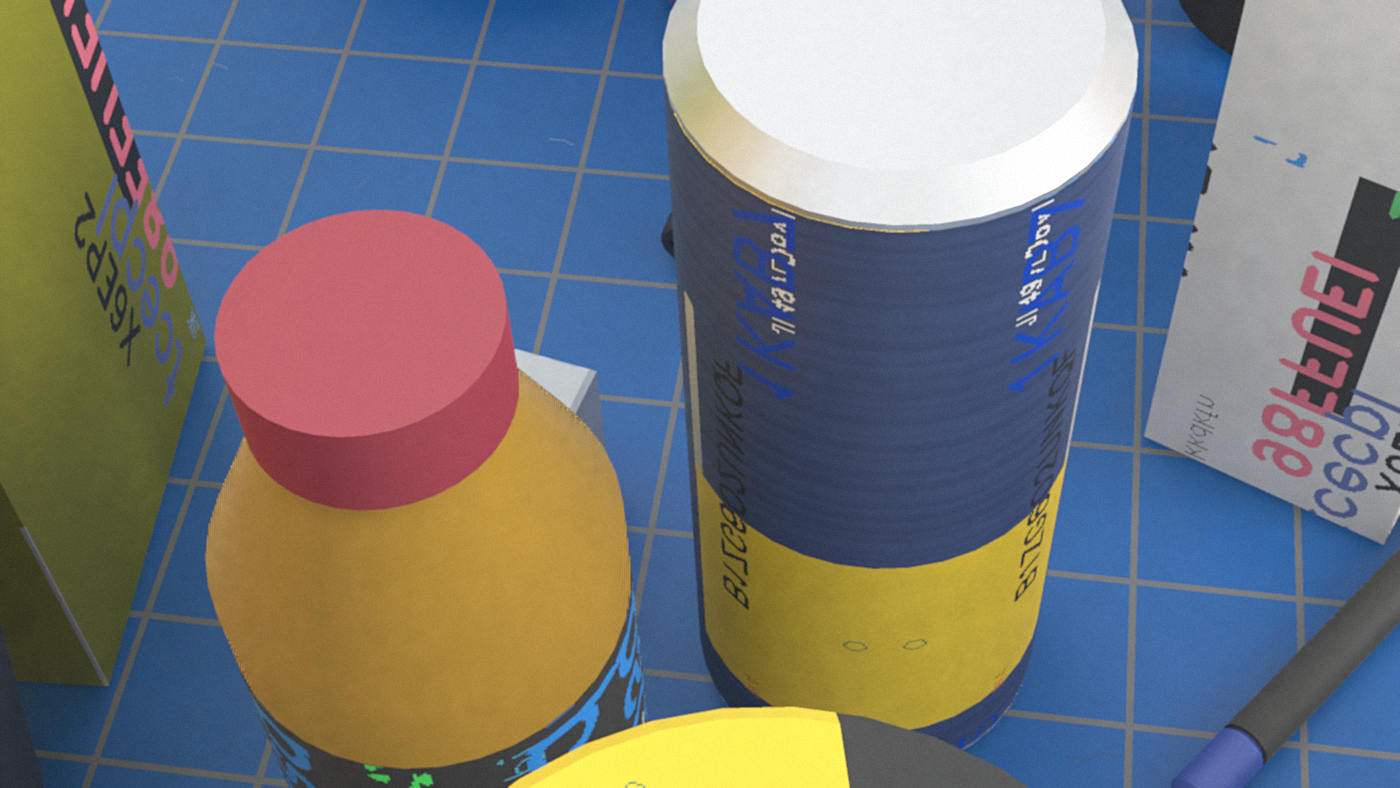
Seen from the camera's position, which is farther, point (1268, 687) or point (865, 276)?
point (1268, 687)

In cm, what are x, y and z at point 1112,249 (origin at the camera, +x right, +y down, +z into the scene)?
(7.6, -2.7, 38.5)

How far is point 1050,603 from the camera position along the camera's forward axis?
13.39 inches

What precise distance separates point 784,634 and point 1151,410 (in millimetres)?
94

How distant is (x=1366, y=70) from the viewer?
0.906 feet

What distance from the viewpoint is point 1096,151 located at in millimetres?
223

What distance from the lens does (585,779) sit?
16.0cm

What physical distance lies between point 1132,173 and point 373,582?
219 millimetres

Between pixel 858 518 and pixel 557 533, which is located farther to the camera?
pixel 858 518

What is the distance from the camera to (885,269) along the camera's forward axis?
22.4cm

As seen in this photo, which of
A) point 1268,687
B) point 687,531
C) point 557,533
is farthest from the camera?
point 687,531

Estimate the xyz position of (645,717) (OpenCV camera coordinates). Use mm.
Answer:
(-7, 43, 280)

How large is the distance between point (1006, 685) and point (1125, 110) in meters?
0.116

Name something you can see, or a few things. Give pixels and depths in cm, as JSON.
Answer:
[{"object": "can", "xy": [886, 333], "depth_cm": 23.2}]

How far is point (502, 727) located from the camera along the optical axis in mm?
238

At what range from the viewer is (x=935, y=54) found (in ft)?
0.745

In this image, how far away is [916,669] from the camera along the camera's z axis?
0.962ft

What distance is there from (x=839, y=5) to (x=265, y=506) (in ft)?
0.275
